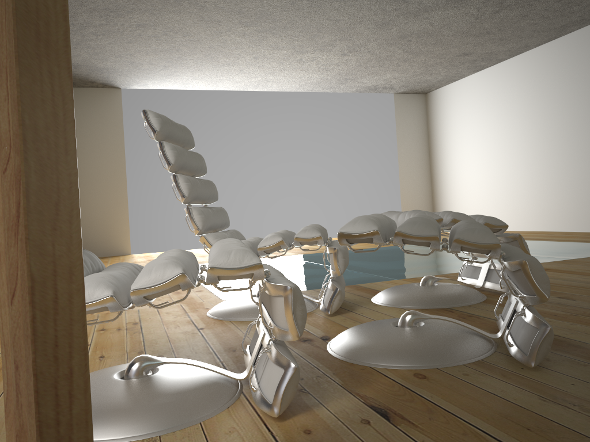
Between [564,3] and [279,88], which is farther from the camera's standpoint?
[279,88]

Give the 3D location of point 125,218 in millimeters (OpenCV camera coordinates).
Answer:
(-2481, 195, 7467)

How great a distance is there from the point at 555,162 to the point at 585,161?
1.50ft

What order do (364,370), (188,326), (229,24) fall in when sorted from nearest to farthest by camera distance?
(364,370) → (188,326) → (229,24)

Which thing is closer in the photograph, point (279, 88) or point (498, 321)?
point (498, 321)

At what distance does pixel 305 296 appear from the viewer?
248 centimetres

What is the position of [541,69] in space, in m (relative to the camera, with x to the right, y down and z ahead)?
(3.25, -1.79, 6.71)

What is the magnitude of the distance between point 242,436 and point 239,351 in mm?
680

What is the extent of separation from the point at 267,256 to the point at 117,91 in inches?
237

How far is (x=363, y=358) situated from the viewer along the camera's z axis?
4.99 feet

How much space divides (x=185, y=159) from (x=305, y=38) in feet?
12.9

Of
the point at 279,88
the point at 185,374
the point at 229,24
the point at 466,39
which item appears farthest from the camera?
the point at 279,88

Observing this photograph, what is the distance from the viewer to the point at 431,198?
919cm

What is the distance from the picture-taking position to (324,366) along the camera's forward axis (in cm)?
152

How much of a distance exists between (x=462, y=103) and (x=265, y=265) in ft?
24.4

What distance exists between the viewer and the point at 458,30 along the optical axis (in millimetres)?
5906

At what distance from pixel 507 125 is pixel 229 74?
403cm

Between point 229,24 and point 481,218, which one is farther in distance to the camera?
point 229,24

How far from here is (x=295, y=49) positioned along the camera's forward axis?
6.24 m

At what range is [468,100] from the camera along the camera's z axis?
320 inches

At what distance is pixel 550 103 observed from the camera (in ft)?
21.7

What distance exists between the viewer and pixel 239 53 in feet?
20.4

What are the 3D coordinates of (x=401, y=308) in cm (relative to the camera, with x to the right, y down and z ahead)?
(48, 46, 229)
